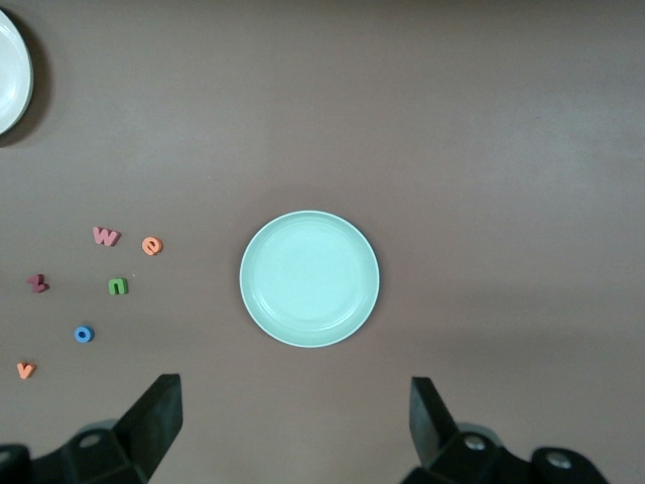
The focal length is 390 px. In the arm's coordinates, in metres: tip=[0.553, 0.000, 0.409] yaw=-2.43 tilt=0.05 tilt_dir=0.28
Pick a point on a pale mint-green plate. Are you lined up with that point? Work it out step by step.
Pale mint-green plate: at (309, 267)
Where the gripper would land: (327, 257)
Offset right in the image ≈ -0.024 m
Offset up in the image ≈ -0.015 m
Image right, in the arm's axes = (cos(yaw), sin(yaw)) = (cos(-2.43), sin(-2.43)) = (-0.757, -0.653)
Image up, in the arm's axes = (-sin(yaw), cos(yaw)) = (0.653, -0.757)
Move = offset right × image right + offset up × image up = -0.024 × (-0.757, -0.653) + (-0.015) × (0.653, -0.757) = (0.008, 0.027) m
New position = tip + move = (0.553, 0.000) + (0.008, 0.027) = (0.561, 0.027) m
Length of the move = √(0.008² + 0.027²) = 0.028 m
Lined up (within 0.02 m)? 0.028 ≥ 0.02, so no
